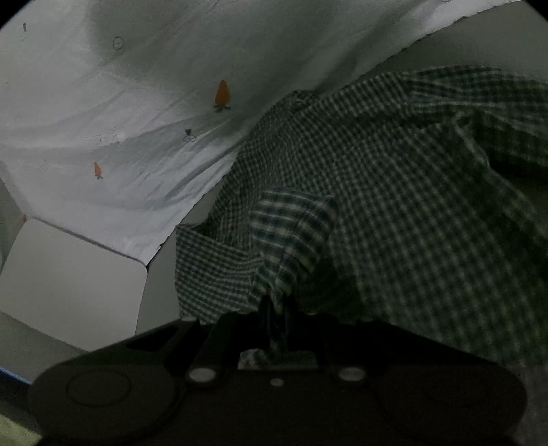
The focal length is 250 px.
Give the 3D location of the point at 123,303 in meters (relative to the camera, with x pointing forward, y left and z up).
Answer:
(0.734, 0.536, -0.228)

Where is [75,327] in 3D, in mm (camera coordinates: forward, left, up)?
(591, 666, -292)

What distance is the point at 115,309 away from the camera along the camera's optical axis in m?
0.71

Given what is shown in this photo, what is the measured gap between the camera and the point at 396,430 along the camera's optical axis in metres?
0.03

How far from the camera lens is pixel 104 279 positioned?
71.6 cm

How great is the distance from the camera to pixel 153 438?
0.03 m

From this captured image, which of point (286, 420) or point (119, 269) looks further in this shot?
point (119, 269)

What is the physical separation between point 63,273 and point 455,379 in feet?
3.17

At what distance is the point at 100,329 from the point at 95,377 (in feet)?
2.81

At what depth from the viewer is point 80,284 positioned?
25.55 inches

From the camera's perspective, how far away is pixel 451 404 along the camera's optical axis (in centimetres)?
3.7

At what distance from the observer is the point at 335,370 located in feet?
0.18

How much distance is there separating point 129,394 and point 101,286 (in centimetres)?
88.2

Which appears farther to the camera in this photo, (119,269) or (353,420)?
(119,269)

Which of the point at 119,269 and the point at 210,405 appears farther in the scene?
the point at 119,269

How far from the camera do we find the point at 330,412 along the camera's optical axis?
0.04 m

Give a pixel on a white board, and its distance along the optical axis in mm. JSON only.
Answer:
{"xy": [69, 281], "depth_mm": 625}

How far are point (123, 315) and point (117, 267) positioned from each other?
16.9 centimetres

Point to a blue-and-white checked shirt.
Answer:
(411,178)
